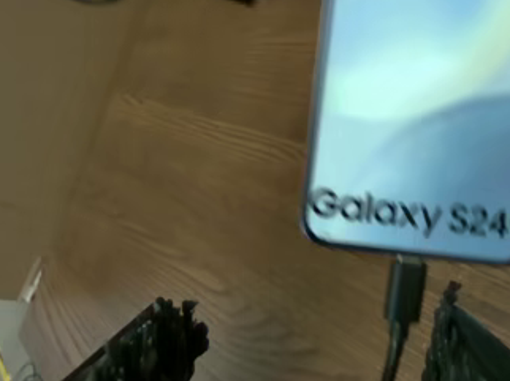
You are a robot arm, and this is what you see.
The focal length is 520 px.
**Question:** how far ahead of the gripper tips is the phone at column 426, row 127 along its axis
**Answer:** 0.084m

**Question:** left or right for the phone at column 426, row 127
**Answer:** Right

